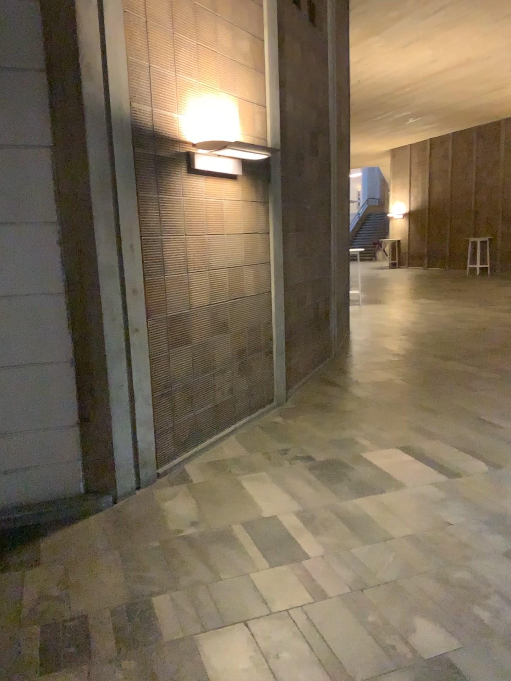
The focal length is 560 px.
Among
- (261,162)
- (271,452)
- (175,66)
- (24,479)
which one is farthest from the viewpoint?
(261,162)

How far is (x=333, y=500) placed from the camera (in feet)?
10.9

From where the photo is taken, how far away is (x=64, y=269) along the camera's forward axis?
10.6ft

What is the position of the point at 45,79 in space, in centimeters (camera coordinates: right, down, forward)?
(-112, -136, 304)

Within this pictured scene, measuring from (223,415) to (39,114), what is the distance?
96.4 inches

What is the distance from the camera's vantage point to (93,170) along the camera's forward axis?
123 inches

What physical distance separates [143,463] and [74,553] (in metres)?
0.85

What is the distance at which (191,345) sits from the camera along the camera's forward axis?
3973mm

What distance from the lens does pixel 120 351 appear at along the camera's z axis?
333 centimetres

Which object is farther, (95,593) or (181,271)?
(181,271)

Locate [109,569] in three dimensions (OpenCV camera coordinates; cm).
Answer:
(-69, 112, 267)

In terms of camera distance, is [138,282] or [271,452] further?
[271,452]

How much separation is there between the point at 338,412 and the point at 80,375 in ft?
7.78

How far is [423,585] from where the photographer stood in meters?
2.49

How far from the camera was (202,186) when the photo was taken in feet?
12.9

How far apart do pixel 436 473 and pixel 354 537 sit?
3.28ft

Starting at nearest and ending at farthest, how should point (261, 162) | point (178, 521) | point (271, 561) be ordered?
point (271, 561) < point (178, 521) < point (261, 162)

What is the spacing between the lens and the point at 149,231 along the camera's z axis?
3.51m

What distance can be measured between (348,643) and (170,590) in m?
0.81

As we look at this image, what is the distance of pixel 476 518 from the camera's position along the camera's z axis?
3.06 meters

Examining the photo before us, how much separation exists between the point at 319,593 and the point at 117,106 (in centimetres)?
271

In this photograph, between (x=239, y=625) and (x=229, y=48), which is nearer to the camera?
(x=239, y=625)

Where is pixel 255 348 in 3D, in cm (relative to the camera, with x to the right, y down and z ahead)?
(1, 13, 480)
